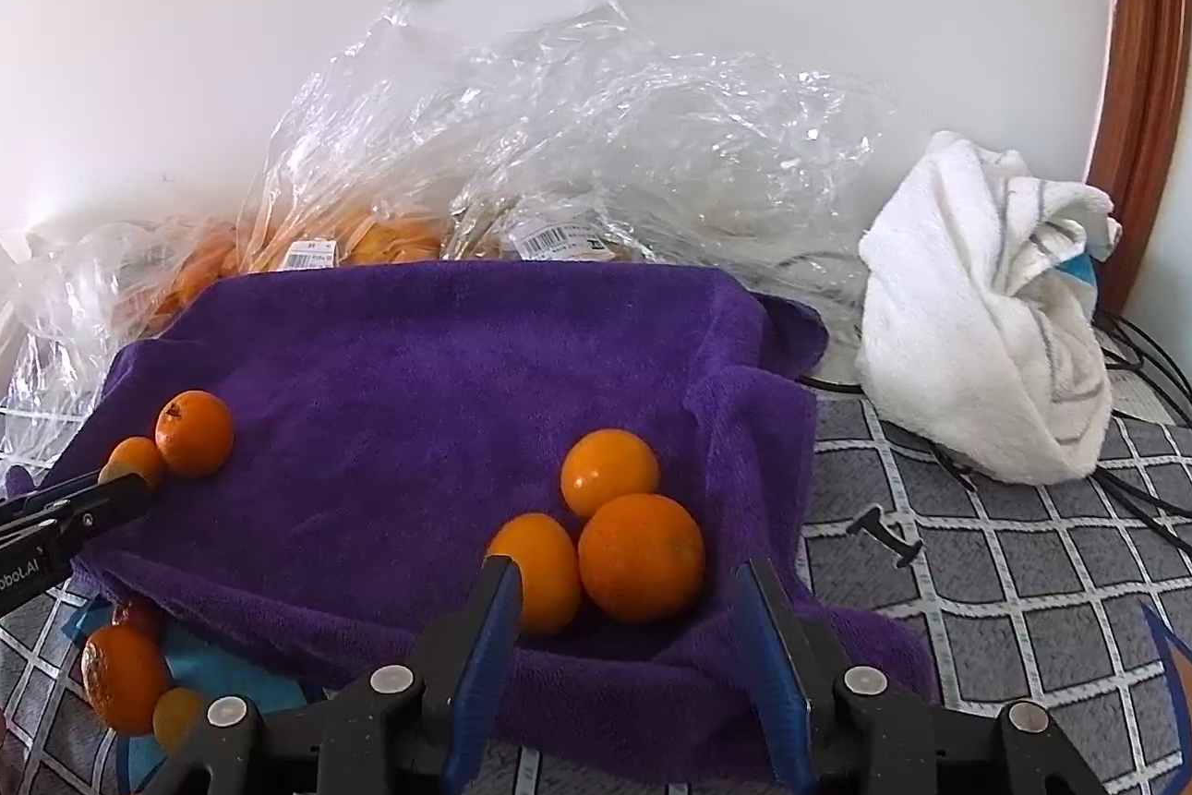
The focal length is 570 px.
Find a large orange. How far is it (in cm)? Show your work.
Position in the image: (640, 550)
Endpoints: (641, 494), (641, 622)
Apparent size = 622 - 494 = 128 px
True size ≈ 3.8 cm
Distance = focal length · true size / apparent size = 570 · 3.8 / 128 = 16.9 cm
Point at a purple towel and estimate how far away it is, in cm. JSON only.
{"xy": [409, 409], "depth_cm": 25.1}
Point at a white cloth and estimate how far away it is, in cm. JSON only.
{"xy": [978, 355], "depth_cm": 19.0}
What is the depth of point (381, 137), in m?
0.34
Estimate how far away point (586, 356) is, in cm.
27.7
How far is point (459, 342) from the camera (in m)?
0.29
